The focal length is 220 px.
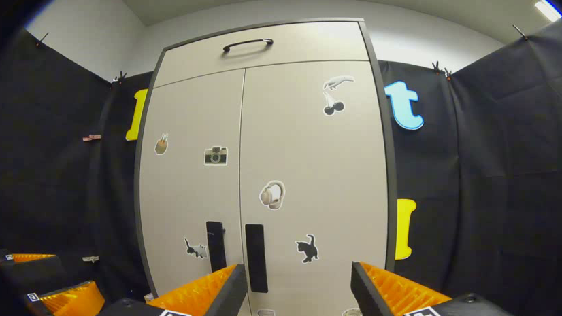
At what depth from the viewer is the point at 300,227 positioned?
34.1 cm

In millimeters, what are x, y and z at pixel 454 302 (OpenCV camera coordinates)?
(78, 75, 54)

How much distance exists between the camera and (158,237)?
0.38m

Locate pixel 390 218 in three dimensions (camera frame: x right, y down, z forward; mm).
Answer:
(177, 111, 313)

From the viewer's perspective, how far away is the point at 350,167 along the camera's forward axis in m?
0.34

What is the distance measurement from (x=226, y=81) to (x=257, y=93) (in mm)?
84

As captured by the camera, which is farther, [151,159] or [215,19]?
[215,19]

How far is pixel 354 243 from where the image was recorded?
31.9 centimetres

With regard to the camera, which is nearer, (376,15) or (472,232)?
(472,232)

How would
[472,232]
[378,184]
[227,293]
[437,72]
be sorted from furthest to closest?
[437,72] → [472,232] → [378,184] → [227,293]

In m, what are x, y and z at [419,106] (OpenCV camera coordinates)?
(0.608, -0.271, 0.814)

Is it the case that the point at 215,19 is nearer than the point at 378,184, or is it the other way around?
the point at 378,184

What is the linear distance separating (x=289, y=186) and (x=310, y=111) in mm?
152

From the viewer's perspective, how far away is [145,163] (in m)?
0.42

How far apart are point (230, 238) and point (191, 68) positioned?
431 millimetres

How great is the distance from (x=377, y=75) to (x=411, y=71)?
783 millimetres

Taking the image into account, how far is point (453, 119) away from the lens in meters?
0.76

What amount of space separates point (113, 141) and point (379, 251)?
1476 millimetres

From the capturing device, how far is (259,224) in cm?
33.6

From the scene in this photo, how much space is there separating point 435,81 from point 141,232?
1.34 m

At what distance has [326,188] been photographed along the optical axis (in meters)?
0.34

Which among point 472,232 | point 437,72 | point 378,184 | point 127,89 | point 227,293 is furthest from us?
point 127,89

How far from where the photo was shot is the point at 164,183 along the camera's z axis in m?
0.40
